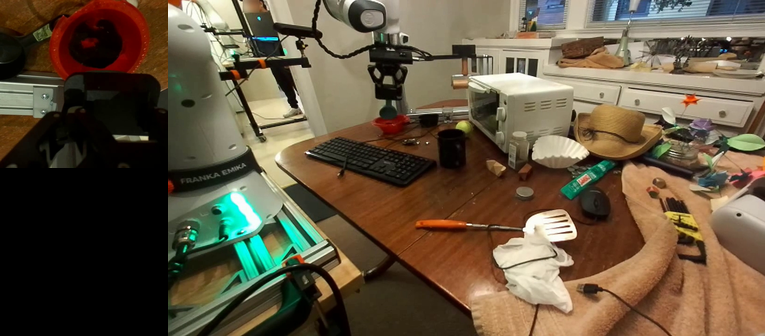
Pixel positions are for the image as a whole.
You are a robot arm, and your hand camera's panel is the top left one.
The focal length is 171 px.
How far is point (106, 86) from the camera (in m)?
0.145
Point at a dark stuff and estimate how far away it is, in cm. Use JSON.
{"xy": [106, 50], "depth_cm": 30.2}
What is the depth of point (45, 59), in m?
0.307
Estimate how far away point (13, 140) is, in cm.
44.3
